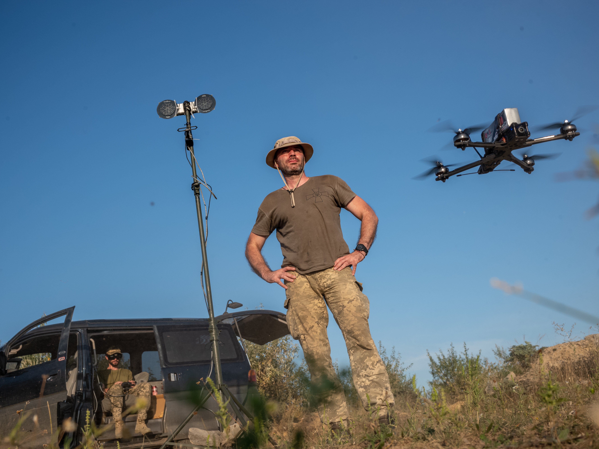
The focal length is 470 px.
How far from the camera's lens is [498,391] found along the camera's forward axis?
11.8 feet

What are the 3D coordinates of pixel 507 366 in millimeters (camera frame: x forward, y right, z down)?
(9697, 4343, 2965)

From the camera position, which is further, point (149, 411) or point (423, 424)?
point (149, 411)

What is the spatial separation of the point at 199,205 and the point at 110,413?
3.66 metres

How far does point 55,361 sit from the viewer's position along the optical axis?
5.02 metres

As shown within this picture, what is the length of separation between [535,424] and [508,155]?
1016 cm

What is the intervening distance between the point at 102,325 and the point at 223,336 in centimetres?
148

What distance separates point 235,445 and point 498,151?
10.9 metres

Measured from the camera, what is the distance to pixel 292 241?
3.73 metres

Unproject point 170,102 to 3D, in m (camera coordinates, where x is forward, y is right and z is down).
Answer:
(4.36, -1.20, -1.13)

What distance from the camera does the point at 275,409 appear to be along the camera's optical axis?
4.08ft

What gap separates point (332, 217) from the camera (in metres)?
3.74

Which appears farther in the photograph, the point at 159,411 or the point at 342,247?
the point at 159,411

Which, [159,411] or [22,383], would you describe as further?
[159,411]

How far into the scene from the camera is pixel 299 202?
3821 millimetres

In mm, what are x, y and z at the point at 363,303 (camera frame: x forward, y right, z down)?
(3395, 469, 580)

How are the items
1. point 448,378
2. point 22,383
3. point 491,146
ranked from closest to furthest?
point 22,383 → point 448,378 → point 491,146

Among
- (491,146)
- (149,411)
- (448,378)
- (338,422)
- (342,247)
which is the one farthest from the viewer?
(491,146)

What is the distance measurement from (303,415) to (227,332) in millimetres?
4100

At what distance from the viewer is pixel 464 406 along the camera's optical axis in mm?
3100

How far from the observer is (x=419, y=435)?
2.21 metres

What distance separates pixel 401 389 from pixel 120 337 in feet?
18.3

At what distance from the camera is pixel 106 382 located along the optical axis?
6.41 m
